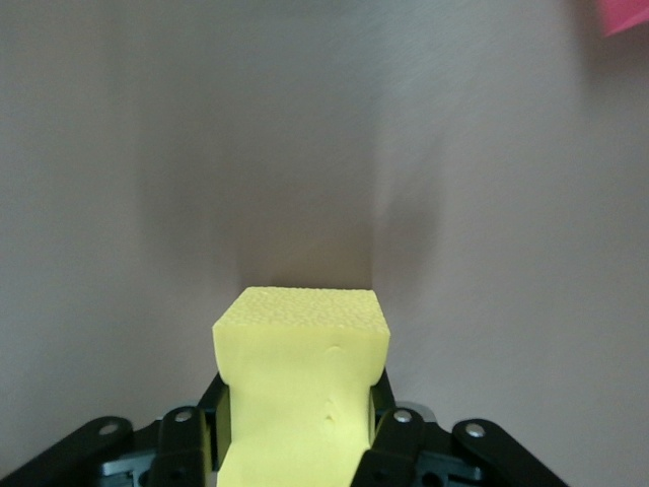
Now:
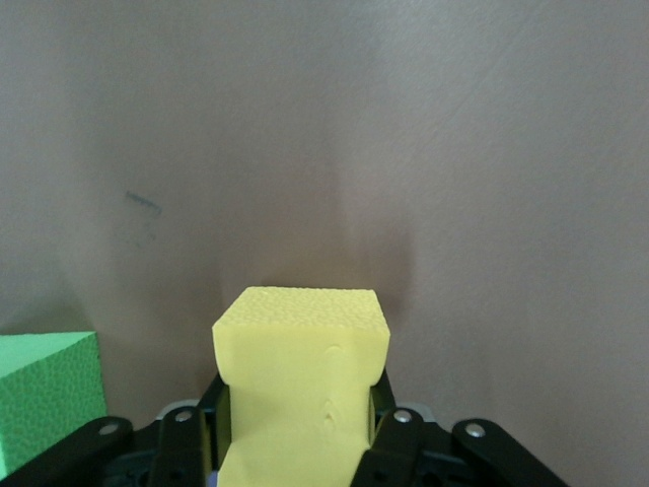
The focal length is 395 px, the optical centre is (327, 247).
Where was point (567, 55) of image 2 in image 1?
hidden
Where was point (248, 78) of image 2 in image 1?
[51, 334]
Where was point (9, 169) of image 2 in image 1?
out of view
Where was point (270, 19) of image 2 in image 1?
[72, 290]
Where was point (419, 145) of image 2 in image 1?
hidden
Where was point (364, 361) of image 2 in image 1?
moved
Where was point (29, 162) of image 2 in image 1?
out of view
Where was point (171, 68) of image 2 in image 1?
out of view
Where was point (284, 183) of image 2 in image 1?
[75, 422]
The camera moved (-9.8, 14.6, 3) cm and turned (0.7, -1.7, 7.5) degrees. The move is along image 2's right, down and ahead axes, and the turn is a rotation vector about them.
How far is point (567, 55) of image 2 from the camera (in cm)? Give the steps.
Match in image 1: hidden, so can't triangulate
Estimated depth ≈ 17.0 cm
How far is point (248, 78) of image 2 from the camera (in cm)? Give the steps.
Match in image 1: (51, 334)
Lens distortion: small
Corrected for the turn = (51, 334) rotated by (-0.7, 1.7, -7.5) degrees = (81, 371)
Parallax in y = 371 - 78 = 293 px
Pixels from centre = 371 - 247 = 124 px
Depth = (focal length · move down - pixels from centre · move ahead) / parallax = (395 · 14.6 - 124 · 3) / 293 = (5767 - 372) / 293 = 5395 / 293 = 18.4 cm
